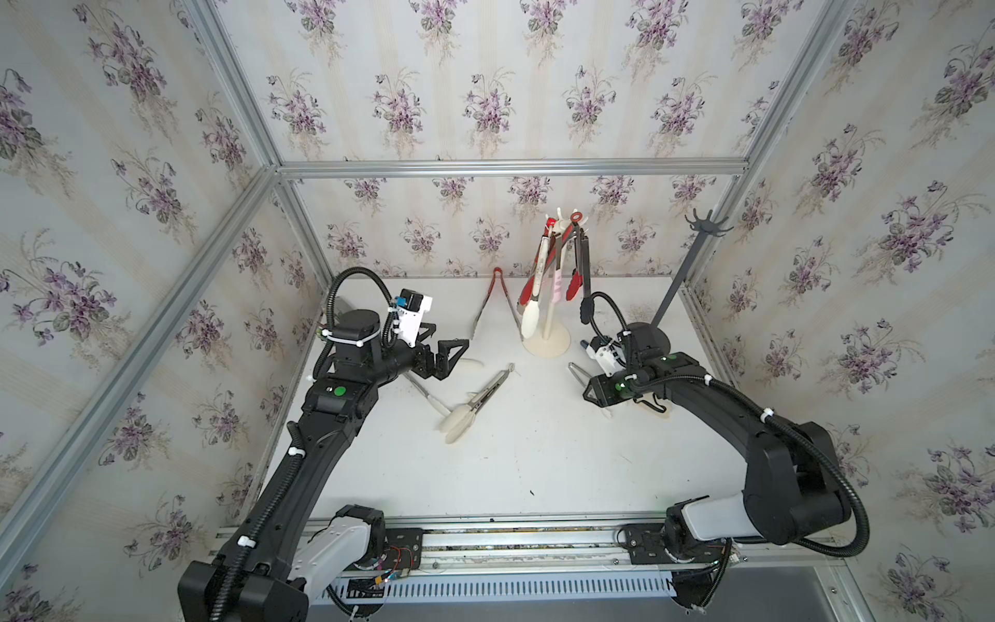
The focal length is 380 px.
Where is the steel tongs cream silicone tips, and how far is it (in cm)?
(457, 422), 88.1 cm
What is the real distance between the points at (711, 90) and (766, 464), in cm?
82.8
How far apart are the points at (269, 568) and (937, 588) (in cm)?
95.3
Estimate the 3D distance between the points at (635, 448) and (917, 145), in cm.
75.2
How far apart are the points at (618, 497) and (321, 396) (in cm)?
65.0
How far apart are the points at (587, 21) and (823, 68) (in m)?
0.497
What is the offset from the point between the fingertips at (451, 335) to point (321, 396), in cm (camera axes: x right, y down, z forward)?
-15.1, 7.3, -21.1
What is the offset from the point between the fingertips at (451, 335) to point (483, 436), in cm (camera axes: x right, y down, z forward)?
5.4, 25.2, 17.2
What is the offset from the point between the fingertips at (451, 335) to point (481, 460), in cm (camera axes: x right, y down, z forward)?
5.1, 29.2, 13.2
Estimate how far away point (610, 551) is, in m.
0.754
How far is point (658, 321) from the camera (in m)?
0.997
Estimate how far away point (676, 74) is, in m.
0.850
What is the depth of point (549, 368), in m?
1.024
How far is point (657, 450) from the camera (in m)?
0.885
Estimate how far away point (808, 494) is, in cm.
44.2
